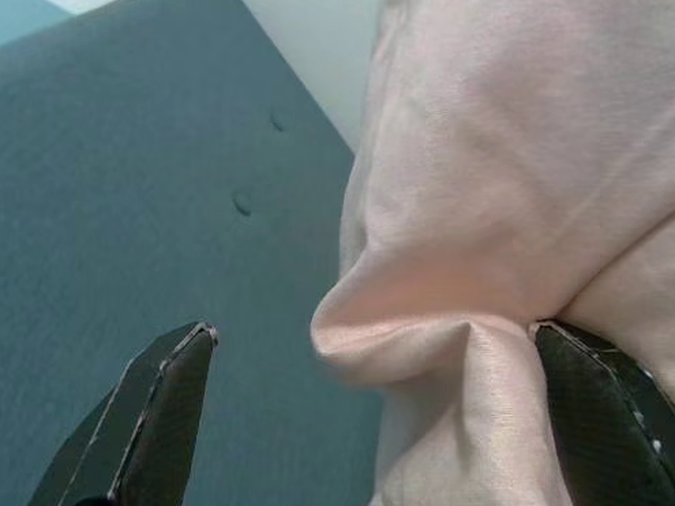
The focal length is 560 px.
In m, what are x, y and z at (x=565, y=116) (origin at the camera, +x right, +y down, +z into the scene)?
(0.036, -0.022, 0.088)

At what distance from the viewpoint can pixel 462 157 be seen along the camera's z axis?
0.306 feet

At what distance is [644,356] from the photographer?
89mm

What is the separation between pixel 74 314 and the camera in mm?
266

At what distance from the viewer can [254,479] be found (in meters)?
0.310

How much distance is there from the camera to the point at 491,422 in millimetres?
92

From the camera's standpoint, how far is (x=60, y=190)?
0.292 m

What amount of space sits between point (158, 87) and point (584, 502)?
417 mm

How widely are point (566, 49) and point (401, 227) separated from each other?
38 mm

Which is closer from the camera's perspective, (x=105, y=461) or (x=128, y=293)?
(x=105, y=461)

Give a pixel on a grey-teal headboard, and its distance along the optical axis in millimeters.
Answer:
[67,195], 295 millimeters

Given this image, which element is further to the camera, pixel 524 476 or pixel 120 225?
pixel 120 225

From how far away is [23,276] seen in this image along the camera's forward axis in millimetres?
253

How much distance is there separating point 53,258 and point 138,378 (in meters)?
0.212

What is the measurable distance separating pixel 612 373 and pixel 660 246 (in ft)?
0.070

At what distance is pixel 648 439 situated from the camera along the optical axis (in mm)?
75

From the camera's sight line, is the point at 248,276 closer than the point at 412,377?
No

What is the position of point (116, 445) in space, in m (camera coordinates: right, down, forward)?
(-0.030, 0.026, 0.075)
